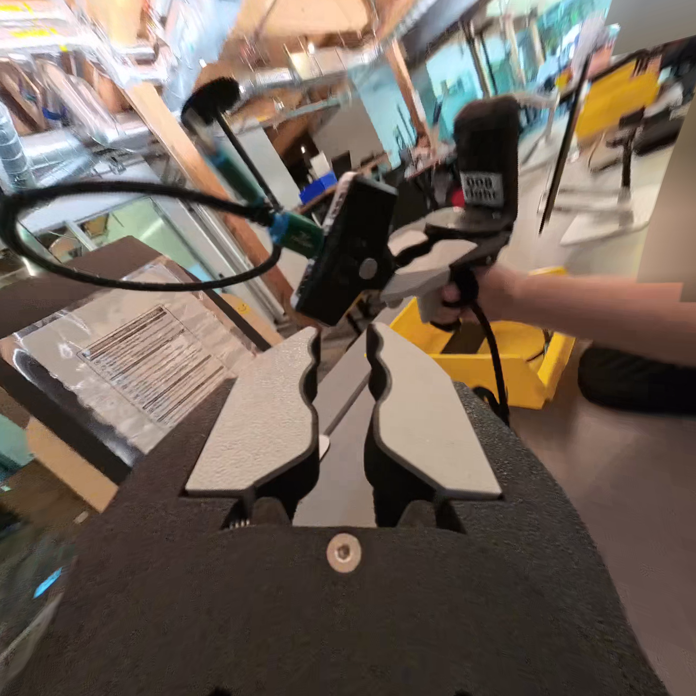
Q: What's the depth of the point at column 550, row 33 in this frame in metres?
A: 4.22
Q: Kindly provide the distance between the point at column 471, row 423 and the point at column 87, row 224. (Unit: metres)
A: 6.02
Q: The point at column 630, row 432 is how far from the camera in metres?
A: 0.32
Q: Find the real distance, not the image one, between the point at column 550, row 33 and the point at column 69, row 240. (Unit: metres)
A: 7.03
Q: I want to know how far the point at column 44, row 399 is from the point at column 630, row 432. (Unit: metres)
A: 0.69
